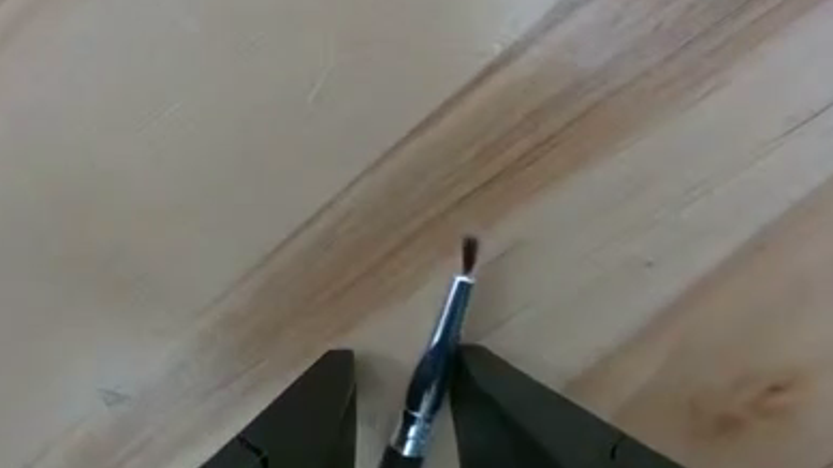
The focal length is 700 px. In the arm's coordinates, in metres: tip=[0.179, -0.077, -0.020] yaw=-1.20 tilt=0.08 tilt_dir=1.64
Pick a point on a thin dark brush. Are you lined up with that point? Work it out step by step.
Thin dark brush: pixel (421, 408)
Spot straight below the gripper: (407, 375)
Error right in the picture ≈ 0.002 m
Error up in the picture ≈ -0.003 m
Picture right, in the arm's axes = (cos(yaw), sin(yaw)) = (cos(-1.20), sin(-1.20)) = (0.362, -0.932)
Picture up, in the arm's axes = (-sin(yaw), cos(yaw)) = (0.932, 0.362)
Move = error right * picture right + error up * picture up = 0.002 * (0.362, -0.932) + (-0.003) * (0.932, 0.362) = (-0.002, -0.003) m
New position = tip + move = (0.179, -0.077) + (-0.002, -0.003) = (0.177, -0.080) m
Distance to move = sqrt((-0.002)^2 + (-0.003)^2) = 0.004 m
Lined up (within 0.02 m)? 0.004 < 0.02, so yes
